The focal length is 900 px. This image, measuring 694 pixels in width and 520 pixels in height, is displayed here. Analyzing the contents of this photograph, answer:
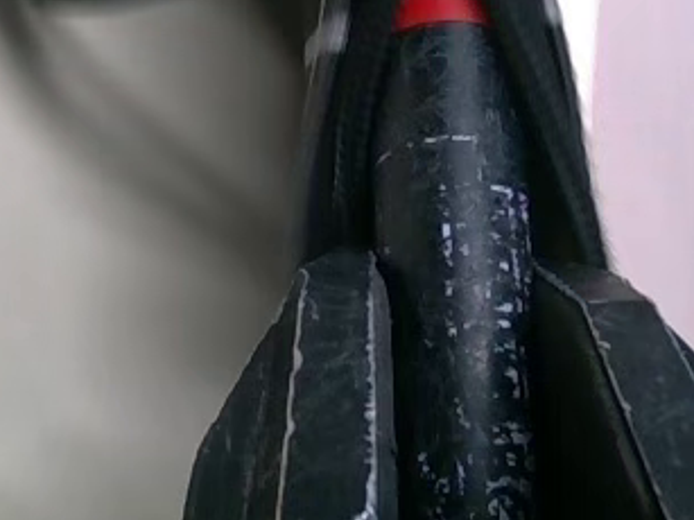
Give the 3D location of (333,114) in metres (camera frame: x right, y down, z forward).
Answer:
(-0.002, -0.017, 0.105)

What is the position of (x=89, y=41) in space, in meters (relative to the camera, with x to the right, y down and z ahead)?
(-0.046, -0.039, 0.157)

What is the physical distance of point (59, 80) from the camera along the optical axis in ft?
0.500

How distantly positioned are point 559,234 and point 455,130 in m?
0.017

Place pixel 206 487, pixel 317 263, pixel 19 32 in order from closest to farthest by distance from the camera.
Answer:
pixel 206 487
pixel 317 263
pixel 19 32

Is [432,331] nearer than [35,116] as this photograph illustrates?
Yes

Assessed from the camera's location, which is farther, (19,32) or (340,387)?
(19,32)

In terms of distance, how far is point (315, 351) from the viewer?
7.6 centimetres

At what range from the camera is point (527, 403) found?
0.271 ft

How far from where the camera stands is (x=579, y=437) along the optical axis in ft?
0.244

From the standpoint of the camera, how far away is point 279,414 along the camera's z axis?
0.069 meters

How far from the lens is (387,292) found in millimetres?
91

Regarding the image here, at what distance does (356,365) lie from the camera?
75mm

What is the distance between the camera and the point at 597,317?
0.079 m

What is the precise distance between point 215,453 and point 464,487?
0.073 ft

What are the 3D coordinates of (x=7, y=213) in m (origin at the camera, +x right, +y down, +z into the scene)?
(-0.054, -0.008, 0.144)

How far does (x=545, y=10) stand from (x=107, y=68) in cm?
8.6

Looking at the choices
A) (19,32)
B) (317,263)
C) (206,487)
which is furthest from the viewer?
(19,32)

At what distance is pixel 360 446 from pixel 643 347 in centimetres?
2.6

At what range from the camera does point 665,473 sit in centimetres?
6.2

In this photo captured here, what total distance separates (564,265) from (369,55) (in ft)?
0.110

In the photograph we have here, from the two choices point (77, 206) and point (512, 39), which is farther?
point (77, 206)

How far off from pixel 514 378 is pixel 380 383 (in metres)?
0.015
